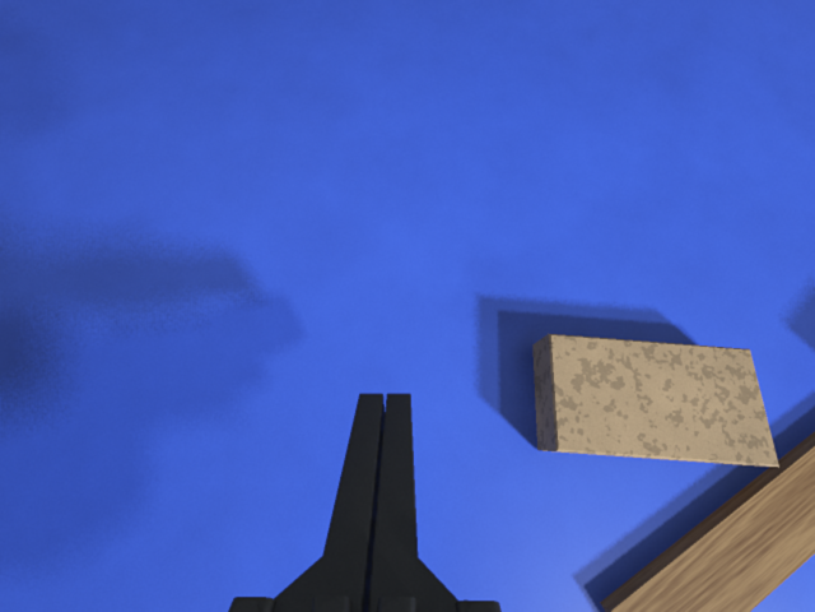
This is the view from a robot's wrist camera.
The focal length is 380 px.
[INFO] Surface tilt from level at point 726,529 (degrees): 1
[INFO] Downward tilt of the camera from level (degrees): 70
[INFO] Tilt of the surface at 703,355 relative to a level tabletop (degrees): 0
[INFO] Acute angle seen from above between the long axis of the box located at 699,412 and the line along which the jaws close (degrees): 4
